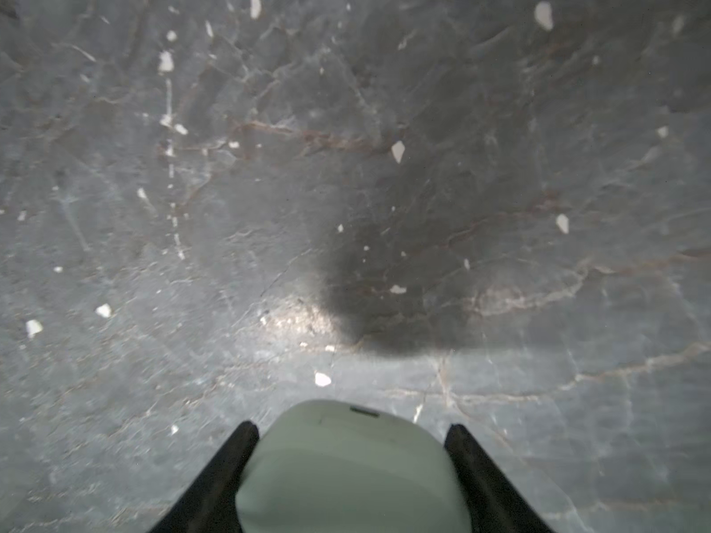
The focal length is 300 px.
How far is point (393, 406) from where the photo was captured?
0.137 metres

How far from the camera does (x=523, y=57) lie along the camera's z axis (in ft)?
0.287

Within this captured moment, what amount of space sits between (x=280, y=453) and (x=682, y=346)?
5.51 inches

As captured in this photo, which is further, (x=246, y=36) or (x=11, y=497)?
(x=11, y=497)

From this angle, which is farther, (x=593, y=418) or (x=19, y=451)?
(x=19, y=451)

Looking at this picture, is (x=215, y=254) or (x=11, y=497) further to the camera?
(x=11, y=497)

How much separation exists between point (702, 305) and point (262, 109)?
0.162m

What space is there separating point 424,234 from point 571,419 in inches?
3.81

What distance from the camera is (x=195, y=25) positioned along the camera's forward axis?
99 mm

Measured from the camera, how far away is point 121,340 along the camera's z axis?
15.2cm

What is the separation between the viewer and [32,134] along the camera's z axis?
12.1 cm

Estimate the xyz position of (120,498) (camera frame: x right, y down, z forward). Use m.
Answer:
(-0.160, 0.148, 0.201)

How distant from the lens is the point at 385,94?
9.6cm

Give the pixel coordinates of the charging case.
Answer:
(349,466)

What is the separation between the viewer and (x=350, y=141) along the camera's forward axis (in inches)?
4.04

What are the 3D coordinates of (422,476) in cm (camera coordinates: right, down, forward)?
(1.5, 4.6, 6.9)

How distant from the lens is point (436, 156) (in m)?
0.100

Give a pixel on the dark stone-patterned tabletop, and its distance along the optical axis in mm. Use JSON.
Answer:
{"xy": [129, 231], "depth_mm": 129}

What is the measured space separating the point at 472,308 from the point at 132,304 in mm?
154
